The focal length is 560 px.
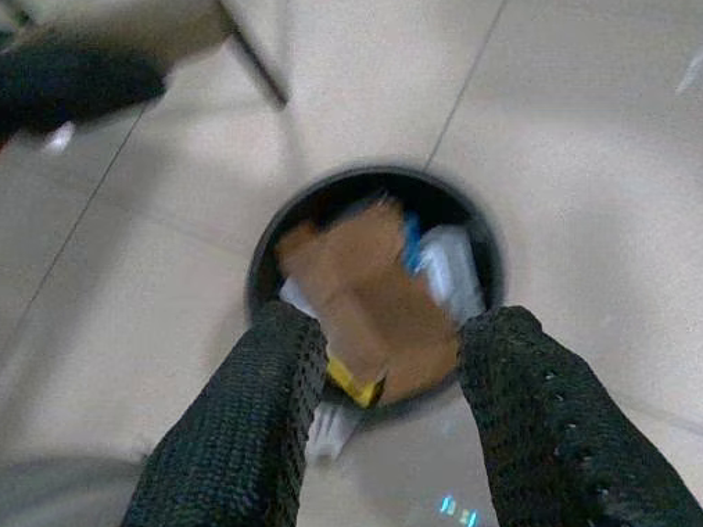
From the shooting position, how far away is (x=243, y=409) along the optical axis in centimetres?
6.4

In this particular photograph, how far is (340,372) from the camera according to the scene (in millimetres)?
574

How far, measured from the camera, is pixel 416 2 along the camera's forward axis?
915 millimetres

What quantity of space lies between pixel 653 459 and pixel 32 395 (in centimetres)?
99.7

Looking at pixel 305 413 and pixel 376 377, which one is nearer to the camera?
pixel 305 413

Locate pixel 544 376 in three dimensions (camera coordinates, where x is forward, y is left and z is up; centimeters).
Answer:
(7.1, -2.5, -1.5)

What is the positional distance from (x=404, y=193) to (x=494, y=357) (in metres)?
0.510

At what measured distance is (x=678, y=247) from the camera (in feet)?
2.276

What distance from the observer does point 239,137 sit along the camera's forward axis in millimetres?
911

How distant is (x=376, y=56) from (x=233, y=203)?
32.4 centimetres

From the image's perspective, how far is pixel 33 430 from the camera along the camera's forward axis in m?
0.861

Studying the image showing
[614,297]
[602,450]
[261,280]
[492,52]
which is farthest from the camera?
[492,52]

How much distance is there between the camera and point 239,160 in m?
0.897

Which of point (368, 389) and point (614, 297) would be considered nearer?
point (368, 389)

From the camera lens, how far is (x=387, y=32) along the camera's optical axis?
2.983ft

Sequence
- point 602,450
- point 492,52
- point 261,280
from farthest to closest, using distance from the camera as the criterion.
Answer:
1. point 492,52
2. point 261,280
3. point 602,450

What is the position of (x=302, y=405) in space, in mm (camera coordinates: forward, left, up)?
(77, 7, -19)

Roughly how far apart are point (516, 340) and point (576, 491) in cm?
2.7

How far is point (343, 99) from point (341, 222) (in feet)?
1.206

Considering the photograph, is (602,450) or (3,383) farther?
(3,383)

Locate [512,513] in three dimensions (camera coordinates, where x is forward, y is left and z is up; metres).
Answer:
(0.077, -0.022, -0.035)

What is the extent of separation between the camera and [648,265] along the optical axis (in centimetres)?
69.5

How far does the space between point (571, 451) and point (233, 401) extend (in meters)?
0.039
